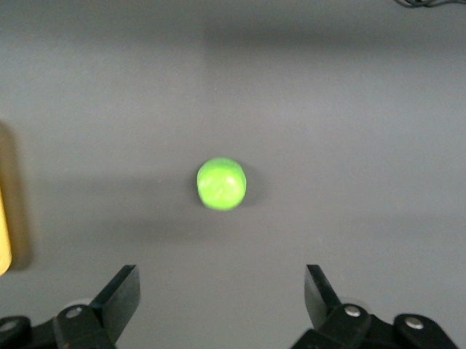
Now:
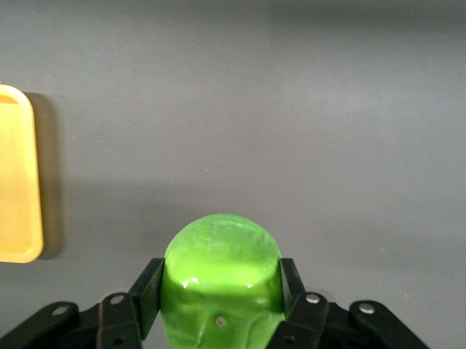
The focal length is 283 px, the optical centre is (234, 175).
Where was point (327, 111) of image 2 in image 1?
[261, 123]
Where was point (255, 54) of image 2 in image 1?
[193, 76]
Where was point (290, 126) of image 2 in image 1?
[230, 137]
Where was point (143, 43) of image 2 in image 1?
[90, 69]
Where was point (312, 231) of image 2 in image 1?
[257, 228]
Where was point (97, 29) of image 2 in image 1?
[45, 57]
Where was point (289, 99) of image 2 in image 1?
[227, 114]
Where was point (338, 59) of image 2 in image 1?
[267, 77]
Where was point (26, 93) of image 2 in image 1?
out of view
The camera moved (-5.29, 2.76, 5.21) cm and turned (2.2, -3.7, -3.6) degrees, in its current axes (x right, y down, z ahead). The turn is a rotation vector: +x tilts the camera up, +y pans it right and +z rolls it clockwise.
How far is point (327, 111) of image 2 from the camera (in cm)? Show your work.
Same point in image 1: (261, 123)
Lens distortion: small
Without the rotation = (261, 123) rotated by (-2.2, 3.7, 3.6) degrees = (282, 136)
Shift in x = 282 - 327 = -45 px
Pixels from centre = 282 - 234 = 48 px
Depth = (focal length · move right - pixels from centre · move ahead) / shift = (283 · (-5.29) - 48 · 5.21) / (-45) = (-1497.07 - 250.08) / (-45) = -1747.15 / (-45) = 38.8 cm
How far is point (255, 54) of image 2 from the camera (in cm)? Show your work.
Same point in image 1: (193, 76)
Lens distortion: small
Without the rotation = (193, 76) rotated by (-2.2, 3.7, 3.6) degrees = (218, 87)
Shift in x = 218 - 255 = -37 px
Pixels from centre = 218 - 234 = -16 px
Depth = (focal length · move right - pixels from centre · move ahead) / shift = (283 · (-5.29) - (-16) · 5.21) / (-37) = (-1497.07 - (-83.36)) / (-37) = -1413.71 / (-37) = 38.2 cm
